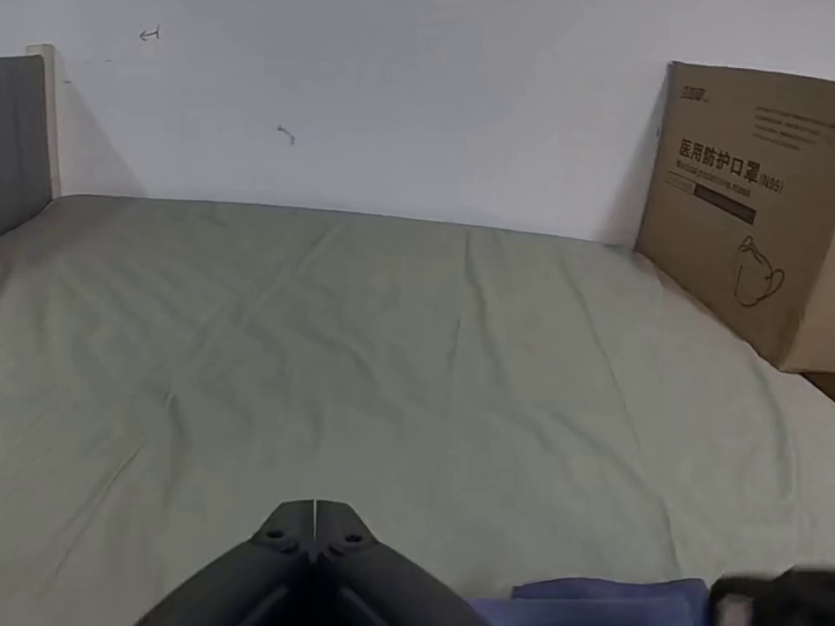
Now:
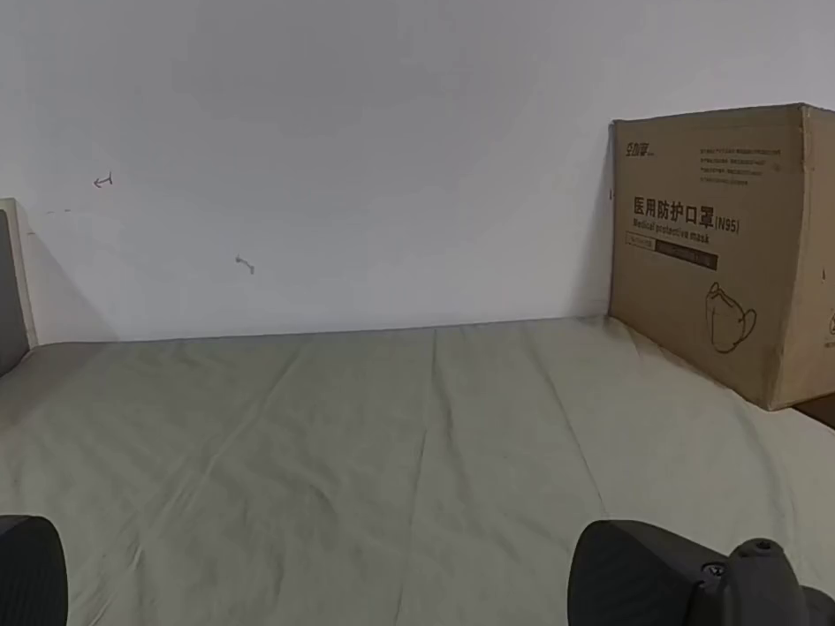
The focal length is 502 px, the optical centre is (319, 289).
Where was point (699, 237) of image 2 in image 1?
[741, 190]
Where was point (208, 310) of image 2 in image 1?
[243, 175]
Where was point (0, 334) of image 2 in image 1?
[26, 180]
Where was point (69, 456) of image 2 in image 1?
[96, 299]
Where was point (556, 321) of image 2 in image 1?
[585, 243]
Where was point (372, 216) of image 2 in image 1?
[422, 104]
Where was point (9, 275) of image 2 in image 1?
[40, 121]
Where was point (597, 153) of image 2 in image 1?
[651, 90]
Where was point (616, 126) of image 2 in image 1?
[675, 67]
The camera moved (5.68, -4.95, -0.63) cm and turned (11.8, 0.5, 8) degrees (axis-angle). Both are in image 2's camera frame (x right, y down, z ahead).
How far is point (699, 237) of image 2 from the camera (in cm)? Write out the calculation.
Same point in image 1: (741, 190)
Lens distortion: too large to triangulate
Depth: about 79.7 cm
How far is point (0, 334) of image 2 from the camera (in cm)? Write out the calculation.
Same point in image 1: (26, 180)
Lens distortion: too large to triangulate
Depth: about 101.5 cm
